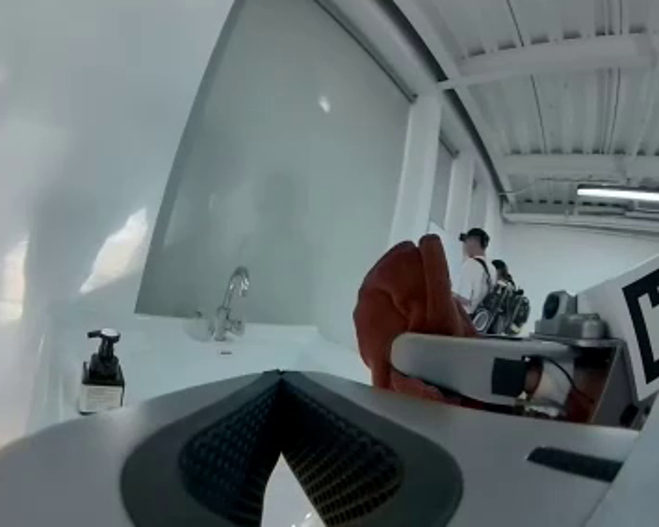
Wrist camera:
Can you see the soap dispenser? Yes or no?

Yes.

